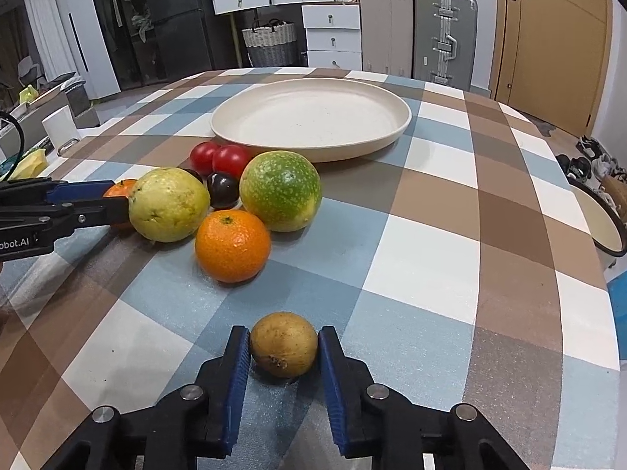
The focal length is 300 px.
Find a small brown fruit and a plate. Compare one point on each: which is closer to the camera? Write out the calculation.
Small brown fruit: pixel (284, 350), depth ≈ 10.6 cm
Plate: pixel (389, 136), depth ≈ 20.4 cm
Depths: 10.6 < 20.4
Closer to the camera: small brown fruit
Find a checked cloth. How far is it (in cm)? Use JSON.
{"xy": [437, 239], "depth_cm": 16.9}
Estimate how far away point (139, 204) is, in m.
0.164
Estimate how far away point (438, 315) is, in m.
0.137
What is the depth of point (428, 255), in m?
0.162
